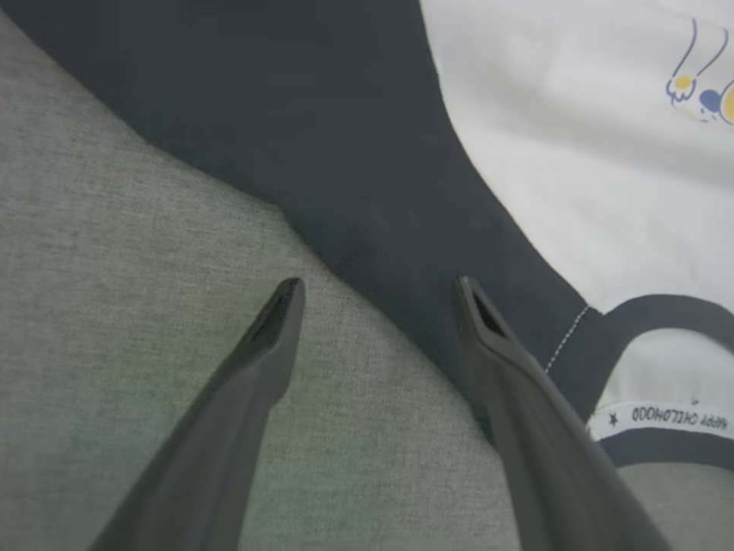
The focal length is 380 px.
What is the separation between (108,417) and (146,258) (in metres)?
0.044

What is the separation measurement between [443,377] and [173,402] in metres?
0.080

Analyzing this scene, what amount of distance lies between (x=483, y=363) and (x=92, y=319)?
10.0cm

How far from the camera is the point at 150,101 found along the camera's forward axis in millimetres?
100

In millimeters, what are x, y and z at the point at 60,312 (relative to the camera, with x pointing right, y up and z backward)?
(-80, -10, -95)

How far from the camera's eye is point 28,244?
0.306 ft

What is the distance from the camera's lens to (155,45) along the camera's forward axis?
0.325ft

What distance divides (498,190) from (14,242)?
144mm

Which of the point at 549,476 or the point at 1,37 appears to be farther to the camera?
the point at 1,37

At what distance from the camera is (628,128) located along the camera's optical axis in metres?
0.136

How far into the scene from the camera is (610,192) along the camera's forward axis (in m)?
0.140

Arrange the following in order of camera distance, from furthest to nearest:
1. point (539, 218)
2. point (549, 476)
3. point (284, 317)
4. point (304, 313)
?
point (539, 218) > point (304, 313) > point (284, 317) > point (549, 476)

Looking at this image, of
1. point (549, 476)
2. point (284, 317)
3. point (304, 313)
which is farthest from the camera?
point (304, 313)

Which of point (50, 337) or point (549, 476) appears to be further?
point (50, 337)

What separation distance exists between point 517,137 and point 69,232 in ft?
0.468

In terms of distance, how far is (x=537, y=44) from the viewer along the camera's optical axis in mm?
123

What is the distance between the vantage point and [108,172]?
0.099 m

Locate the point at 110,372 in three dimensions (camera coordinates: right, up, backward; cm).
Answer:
(-6.8, -2.6, -9.8)

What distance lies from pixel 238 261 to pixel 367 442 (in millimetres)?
67

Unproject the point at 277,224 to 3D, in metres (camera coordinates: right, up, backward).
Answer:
(-0.026, 0.015, -0.109)

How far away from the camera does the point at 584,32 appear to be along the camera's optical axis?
12.7 centimetres

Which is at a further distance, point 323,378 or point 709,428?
point 709,428

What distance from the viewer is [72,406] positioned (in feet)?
0.315
